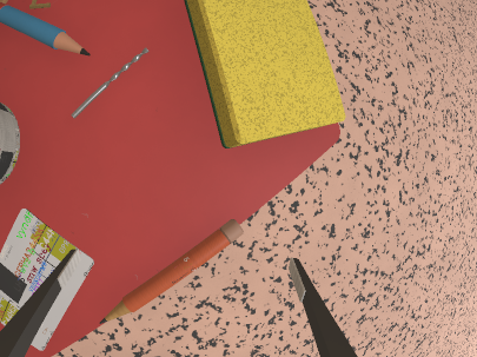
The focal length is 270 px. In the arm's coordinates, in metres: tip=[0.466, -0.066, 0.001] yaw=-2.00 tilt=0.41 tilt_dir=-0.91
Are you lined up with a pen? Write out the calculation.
Pen: pixel (177, 270)
Spot straight below the gripper: (172, 232)
Error right in the image: about 0.002 m
Error up in the image: about -0.019 m
Image right, in the arm's axes = (cos(yaw), sin(yaw)) = (cos(-2.00), sin(-2.00)) = (-0.416, -0.909)
Image up, in the arm's axes = (-sin(yaw), cos(yaw)) = (0.909, -0.416)
Move = error right * image right + error up * image up = 0.002 * (-0.416, -0.909) + (-0.019) * (0.909, -0.416) = (-0.018, 0.006) m
Goal = tip + move = (0.466, -0.066) + (-0.018, 0.006) = (0.448, -0.060) m
Length of the move = sqrt((-0.018)^2 + 0.006^2) = 0.019 m
Lined up (within 0.02 m)? 0.019 < 0.02, so yes
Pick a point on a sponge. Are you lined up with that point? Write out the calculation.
Sponge: pixel (259, 53)
Spot straight below the gripper: (172, 232)
Error right in the image: about 0.038 m
Error up in the image: about 0.094 m
Image right, in the arm's axes = (cos(yaw), sin(yaw)) = (cos(-2.00), sin(-2.00)) = (-0.416, -0.909)
Image up, in the arm's axes = (-sin(yaw), cos(yaw)) = (0.909, -0.416)
Move = error right * image right + error up * image up = 0.038 * (-0.416, -0.909) + 0.094 * (0.909, -0.416) = (0.070, -0.074) m
Goal = tip + move = (0.466, -0.066) + (0.070, -0.074) = (0.536, -0.140) m
Length of the move = sqrt(0.070^2 + (-0.074)^2) = 0.102 m
Lined up (within 0.02 m)? 0.102 >= 0.02, so no
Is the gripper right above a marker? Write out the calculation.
Marker: pixel (35, 28)
Spot straight below the gripper: (172, 232)
Error right in the image: about -0.087 m
Error up in the image: about 0.115 m
Image right, in the arm's axes = (cos(yaw), sin(yaw)) = (cos(-2.00), sin(-2.00)) = (-0.416, -0.909)
Image up, in the arm's axes = (-sin(yaw), cos(yaw)) = (0.909, -0.416)
Move = error right * image right + error up * image up = -0.087 * (-0.416, -0.909) + 0.115 * (0.909, -0.416) = (0.141, 0.031) m
Goal = tip + move = (0.466, -0.066) + (0.141, 0.031) = (0.607, -0.035) m
Length of the move = sqrt(0.141^2 + 0.031^2) = 0.144 m
Lined up (within 0.02 m)? 0.144 >= 0.02, so no
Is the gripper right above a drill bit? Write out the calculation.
Drill bit: pixel (105, 85)
Spot straight below the gripper: (172, 232)
Error right in the image: about -0.041 m
Error up in the image: about 0.081 m
Image right, in the arm's axes = (cos(yaw), sin(yaw)) = (cos(-2.00), sin(-2.00)) = (-0.416, -0.909)
Image up, in the arm's axes = (-sin(yaw), cos(yaw)) = (0.909, -0.416)
Move = error right * image right + error up * image up = -0.041 * (-0.416, -0.909) + 0.081 * (0.909, -0.416) = (0.091, 0.004) m
Goal = tip + move = (0.466, -0.066) + (0.091, 0.004) = (0.557, -0.062) m
Length of the move = sqrt(0.091^2 + 0.004^2) = 0.091 m
Lined up (within 0.02 m)? 0.091 >= 0.02, so no
